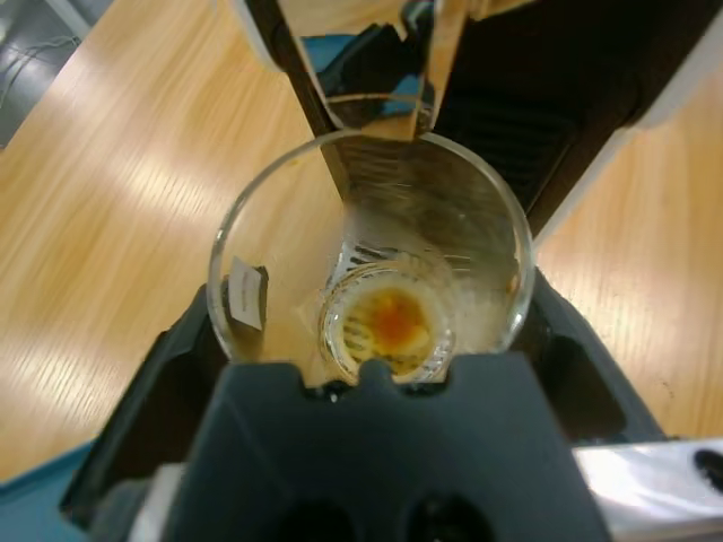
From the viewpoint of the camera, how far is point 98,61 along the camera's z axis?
0.919 ft

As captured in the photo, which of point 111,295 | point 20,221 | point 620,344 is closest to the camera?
point 620,344

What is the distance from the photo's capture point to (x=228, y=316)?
86 mm

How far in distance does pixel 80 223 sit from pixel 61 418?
5.11 inches

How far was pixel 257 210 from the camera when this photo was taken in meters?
0.094

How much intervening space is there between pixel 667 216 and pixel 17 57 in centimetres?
262.2

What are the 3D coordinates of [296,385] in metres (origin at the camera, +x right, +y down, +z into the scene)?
(-0.012, 0.015, 0.056)

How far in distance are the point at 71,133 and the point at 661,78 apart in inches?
14.17

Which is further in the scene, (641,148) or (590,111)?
(641,148)

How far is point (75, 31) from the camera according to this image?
1.096m

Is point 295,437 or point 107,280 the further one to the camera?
point 107,280

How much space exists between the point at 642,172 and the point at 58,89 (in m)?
0.443

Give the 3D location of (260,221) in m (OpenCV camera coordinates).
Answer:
(-0.031, -0.020, 0.096)

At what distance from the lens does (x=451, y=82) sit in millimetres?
76

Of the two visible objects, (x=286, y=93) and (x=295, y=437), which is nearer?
(x=295, y=437)

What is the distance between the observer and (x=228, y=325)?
0.084 metres

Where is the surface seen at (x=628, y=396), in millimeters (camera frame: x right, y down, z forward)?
(52, 21, 66)

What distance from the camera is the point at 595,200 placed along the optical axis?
186 millimetres

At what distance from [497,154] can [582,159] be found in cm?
2.1

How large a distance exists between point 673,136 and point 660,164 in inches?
0.88

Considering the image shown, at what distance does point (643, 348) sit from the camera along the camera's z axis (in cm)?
16.2

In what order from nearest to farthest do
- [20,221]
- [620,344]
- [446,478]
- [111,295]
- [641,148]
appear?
[446,478] → [620,344] → [641,148] → [111,295] → [20,221]

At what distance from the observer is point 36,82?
1469mm
